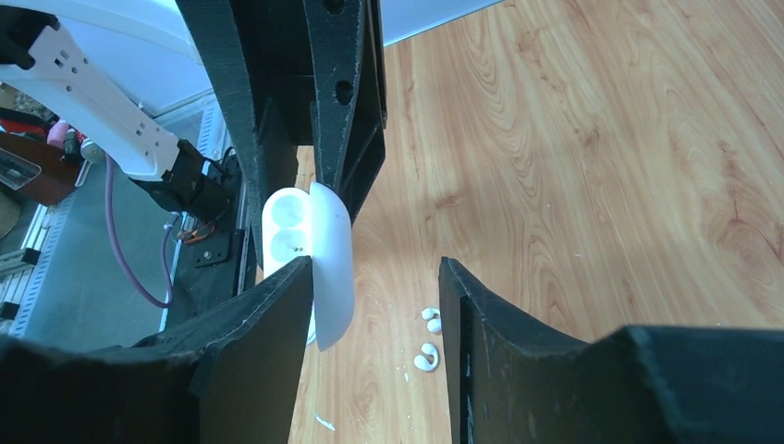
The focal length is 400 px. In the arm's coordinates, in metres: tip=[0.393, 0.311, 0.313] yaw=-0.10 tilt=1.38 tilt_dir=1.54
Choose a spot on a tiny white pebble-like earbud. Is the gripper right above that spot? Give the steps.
Tiny white pebble-like earbud: at (425, 364)
Spot straight below the gripper: (481, 369)
Gap right in the picture ≈ -0.056 m
Gap up in the picture ≈ 0.006 m
Picture right, in the arm's axes = (cos(yaw), sin(yaw)) = (cos(-0.10), sin(-0.10)) = (0.995, -0.100)
Picture up, in the arm's axes = (-sin(yaw), cos(yaw)) = (0.100, 0.995)
Move = gap right × picture right + gap up × picture up = -0.056 × (0.995, -0.100) + 0.006 × (0.100, 0.995) = (-0.055, 0.012) m
Goal = tip + move = (0.393, 0.311) + (-0.055, 0.012) = (0.338, 0.323) m
Distance to move = √((-0.055)² + 0.012²) = 0.056 m
Lined up (within 0.02 m)? 0.056 ≥ 0.02, so no
